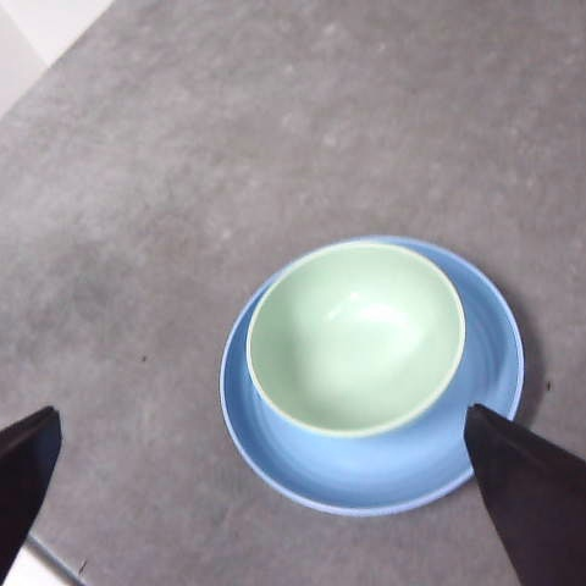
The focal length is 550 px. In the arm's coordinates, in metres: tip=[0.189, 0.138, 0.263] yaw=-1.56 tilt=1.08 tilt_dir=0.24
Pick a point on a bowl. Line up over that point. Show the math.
Bowl: pixel (357, 336)
Where the gripper would land: below the image
Error right in the image ≈ -0.022 m
Error up in the image ≈ 0.168 m
Image right, in the arm's axes = (cos(yaw), sin(yaw)) = (cos(-1.56), sin(-1.56)) = (0.011, -1.000)
Image up, in the arm's axes = (-sin(yaw), cos(yaw)) = (1.000, 0.011)
Move = error right * image right + error up * image up = -0.022 * (0.011, -1.000) + 0.168 * (1.000, 0.011) = (0.168, 0.024) m
Target = tip + move = (0.189, 0.138) + (0.168, 0.024) = (0.357, 0.162) m
Length of the move = sqrt(0.168^2 + 0.024^2) = 0.170 m
Lined up before moving (within 0.02 m)? 0.170 >= 0.02, so no
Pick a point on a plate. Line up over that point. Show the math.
Plate: pixel (399, 469)
Where the gripper would land: below the image
Error right in the image ≈ -0.007 m
Error up in the image ≈ 0.072 m
Image right, in the arm's axes = (cos(yaw), sin(yaw)) = (cos(-1.56), sin(-1.56)) = (0.011, -1.000)
Image up, in the arm's axes = (-sin(yaw), cos(yaw)) = (1.000, 0.011)
Move = error right * image right + error up * image up = -0.007 * (0.011, -1.000) + 0.072 * (1.000, 0.011) = (0.072, 0.008) m
Target = tip + move = (0.189, 0.138) + (0.072, 0.008) = (0.261, 0.146) m
Length of the move = sqrt(0.072^2 + 0.008^2) = 0.072 m
Lined up before moving (within 0.02 m)? 0.072 >= 0.02, so no
